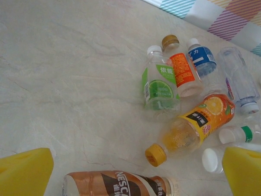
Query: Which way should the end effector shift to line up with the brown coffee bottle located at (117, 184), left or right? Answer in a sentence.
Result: In this image, the brown coffee bottle located at (117, 184) sits on the gripper's left.
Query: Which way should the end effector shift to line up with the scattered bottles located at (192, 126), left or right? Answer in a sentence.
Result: In this image, the scattered bottles located at (192, 126) sits on the gripper's right.
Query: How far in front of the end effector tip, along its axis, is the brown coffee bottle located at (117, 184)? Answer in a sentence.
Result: The approach-axis offset between the TCP and the brown coffee bottle located at (117, 184) is 6.8 centimeters.
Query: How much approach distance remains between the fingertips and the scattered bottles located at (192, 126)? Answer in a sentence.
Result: Ignoring sideways offset, the scattered bottles located at (192, 126) is ahead of the fingertips along the tool axis by 15.5 centimeters.
